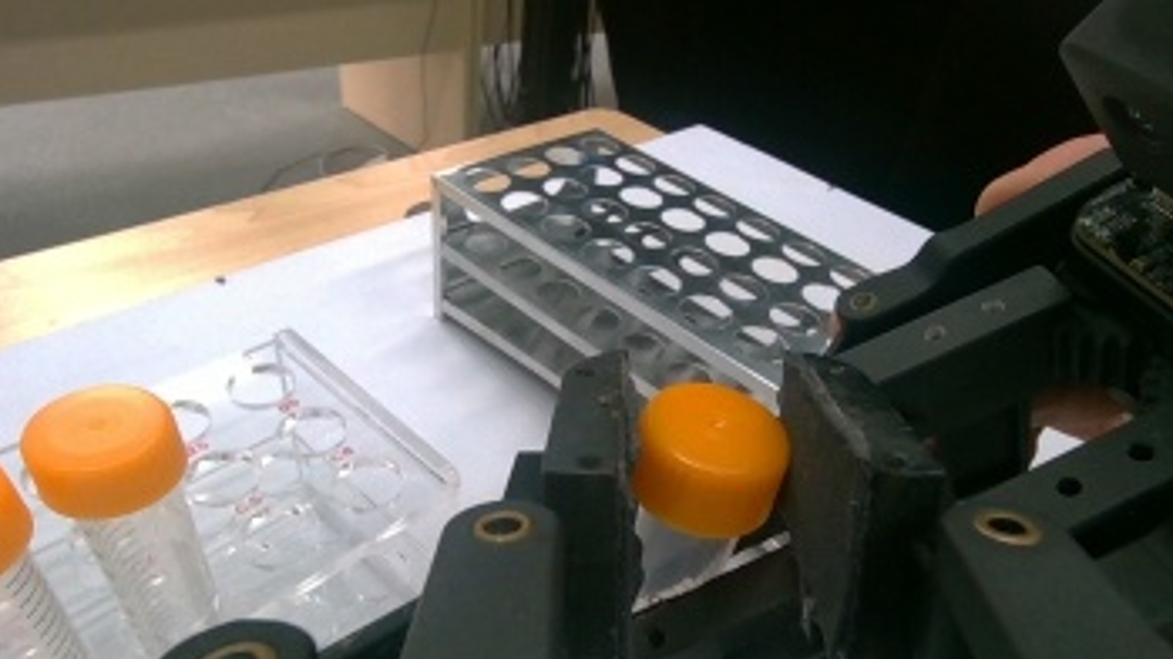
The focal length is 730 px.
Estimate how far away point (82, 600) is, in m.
0.147
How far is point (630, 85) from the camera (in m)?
1.465
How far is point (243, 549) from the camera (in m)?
0.162
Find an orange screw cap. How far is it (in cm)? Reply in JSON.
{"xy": [714, 455], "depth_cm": 10.5}
